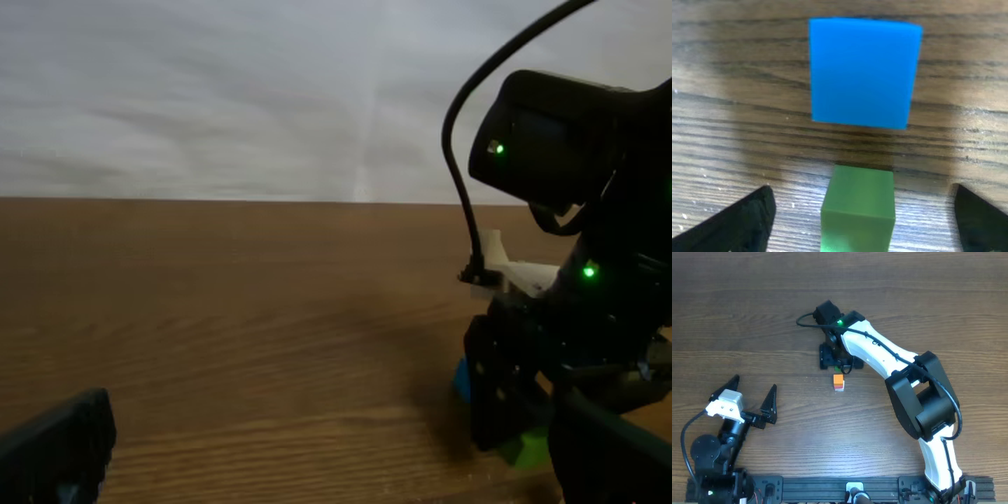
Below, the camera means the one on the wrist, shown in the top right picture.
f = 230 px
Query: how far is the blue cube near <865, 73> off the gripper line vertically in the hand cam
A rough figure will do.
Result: 6 centimeters up.
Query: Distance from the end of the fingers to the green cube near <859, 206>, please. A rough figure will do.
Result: Approximately 2 centimeters.
